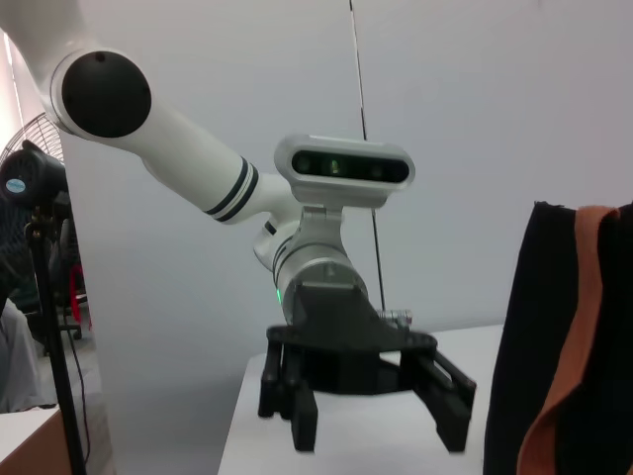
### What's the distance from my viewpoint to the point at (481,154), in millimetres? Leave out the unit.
815

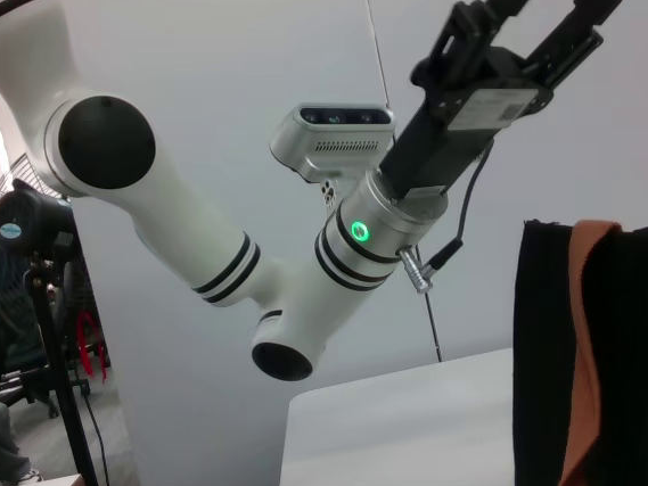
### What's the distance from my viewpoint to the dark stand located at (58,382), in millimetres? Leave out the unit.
1577

